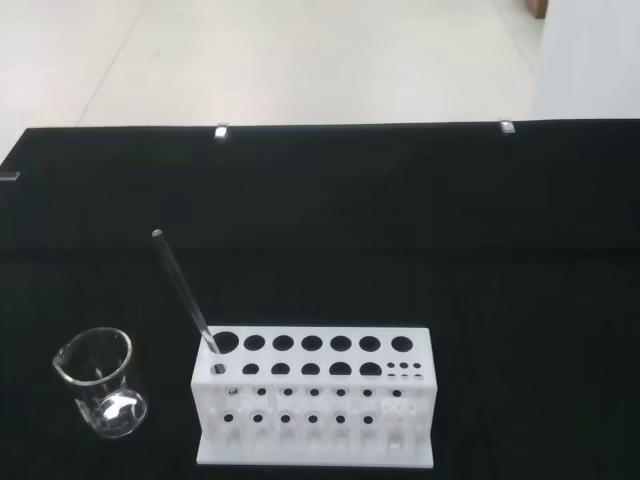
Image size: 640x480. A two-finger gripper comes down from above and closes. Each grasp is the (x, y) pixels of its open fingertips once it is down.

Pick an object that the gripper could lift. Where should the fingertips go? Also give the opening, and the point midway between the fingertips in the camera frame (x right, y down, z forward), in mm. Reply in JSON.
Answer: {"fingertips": [[53, 394], [146, 355]], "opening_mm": 90, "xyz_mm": [-218, 132, 603]}

